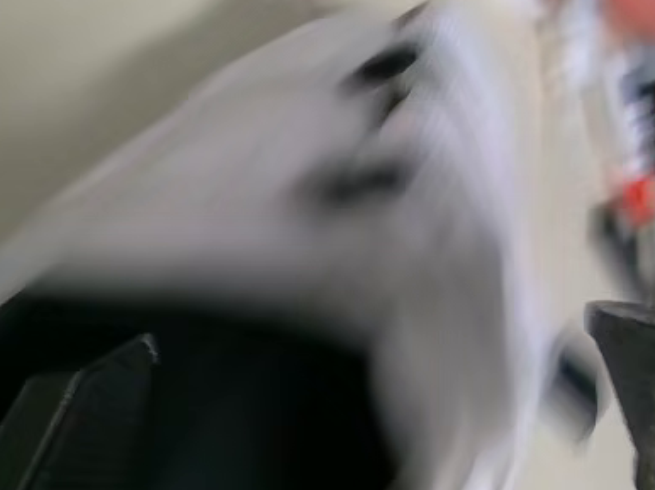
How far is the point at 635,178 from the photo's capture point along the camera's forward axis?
46.2cm

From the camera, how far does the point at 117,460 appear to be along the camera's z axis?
3.37 inches

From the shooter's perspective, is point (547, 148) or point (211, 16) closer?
point (211, 16)

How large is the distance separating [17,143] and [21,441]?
67 millimetres

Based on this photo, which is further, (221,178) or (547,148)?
(547,148)

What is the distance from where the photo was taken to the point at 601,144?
16.78 inches

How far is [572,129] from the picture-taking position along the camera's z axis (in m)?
0.394

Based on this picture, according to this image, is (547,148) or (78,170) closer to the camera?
(78,170)

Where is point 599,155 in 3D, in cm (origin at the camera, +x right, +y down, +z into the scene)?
(17.1, -5.6, 43.0)

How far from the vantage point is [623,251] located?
1.543 ft

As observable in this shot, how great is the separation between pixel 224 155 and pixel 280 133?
0.017 meters

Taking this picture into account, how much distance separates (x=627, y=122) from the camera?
1.419 feet

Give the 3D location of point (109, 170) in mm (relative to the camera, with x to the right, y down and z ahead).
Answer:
(-43, -15, 132)

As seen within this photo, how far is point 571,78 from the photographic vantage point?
0.363 metres

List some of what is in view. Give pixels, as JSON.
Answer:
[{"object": "blurred sandal", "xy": [316, 204]}]

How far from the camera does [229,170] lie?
14.2 centimetres

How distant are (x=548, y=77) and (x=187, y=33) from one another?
0.254 meters
